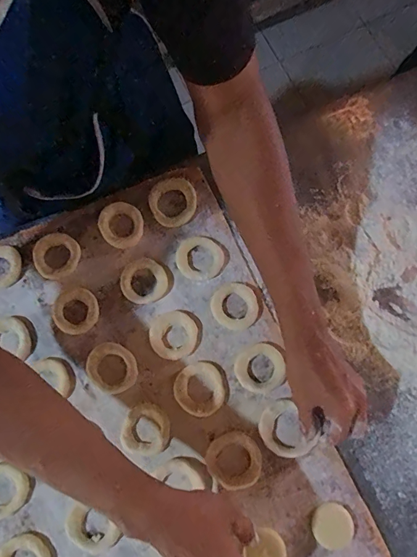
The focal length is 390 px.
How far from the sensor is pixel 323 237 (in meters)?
0.52

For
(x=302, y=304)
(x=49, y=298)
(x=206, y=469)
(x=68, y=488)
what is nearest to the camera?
(x=68, y=488)

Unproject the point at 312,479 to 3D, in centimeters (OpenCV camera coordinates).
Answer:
(11.9, 23.0, 45.3)

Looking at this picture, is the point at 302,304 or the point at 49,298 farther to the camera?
the point at 49,298

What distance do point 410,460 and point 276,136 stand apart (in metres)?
0.40

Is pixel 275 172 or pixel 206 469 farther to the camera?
pixel 206 469

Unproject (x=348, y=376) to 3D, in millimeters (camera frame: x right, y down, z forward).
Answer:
(146, 102, 412)

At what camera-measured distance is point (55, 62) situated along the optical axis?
0.45m

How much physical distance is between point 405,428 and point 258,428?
0.18 meters

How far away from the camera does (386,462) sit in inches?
18.26

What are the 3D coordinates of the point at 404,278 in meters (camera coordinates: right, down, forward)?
(0.252, 0.000, 0.507)

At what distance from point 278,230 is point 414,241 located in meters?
0.23

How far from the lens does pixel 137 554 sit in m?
0.44

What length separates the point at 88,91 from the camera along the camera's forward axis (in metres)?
0.47

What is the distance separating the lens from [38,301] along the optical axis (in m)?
0.50

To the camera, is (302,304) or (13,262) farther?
(13,262)

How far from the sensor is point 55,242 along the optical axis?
20.04 inches

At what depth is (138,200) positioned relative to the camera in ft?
1.71

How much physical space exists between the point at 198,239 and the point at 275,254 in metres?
0.15

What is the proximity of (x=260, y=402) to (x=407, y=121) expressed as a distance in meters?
0.43

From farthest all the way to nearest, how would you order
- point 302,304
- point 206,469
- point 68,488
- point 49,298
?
1. point 49,298
2. point 206,469
3. point 302,304
4. point 68,488

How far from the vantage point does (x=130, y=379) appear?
47.5 centimetres

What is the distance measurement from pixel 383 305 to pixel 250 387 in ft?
0.65
